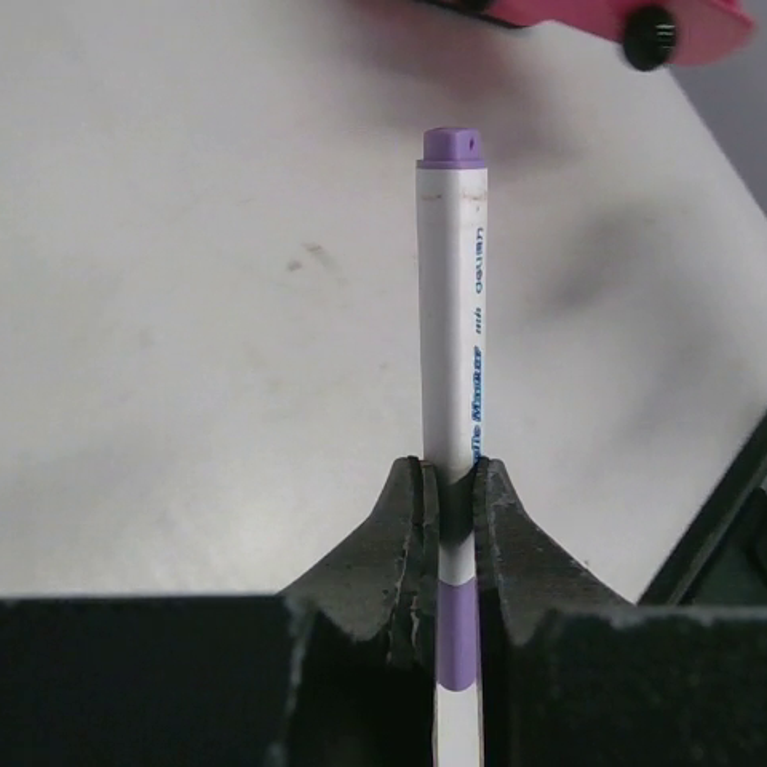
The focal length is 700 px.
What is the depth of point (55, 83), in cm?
26.5
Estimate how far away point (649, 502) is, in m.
0.396
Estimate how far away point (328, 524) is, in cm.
26.9
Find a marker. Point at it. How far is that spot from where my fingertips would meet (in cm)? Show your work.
Where the fingertips would meet: pixel (461, 477), depth ~ 14.9 cm
Marker: pixel (451, 168), depth ~ 11.7 cm
Ahead = object depth - fingertip depth = 11.7 - 14.9 = -3.2 cm
Right of the fingertips ~ -0.1 cm
Down from the fingertips ~ -5.6 cm
Distance = sqrt(ahead**2 + right**2 + down**2) = sqrt((-3.2)**2 + (-0.1)**2 + (-5.6)**2) = 6.5 cm
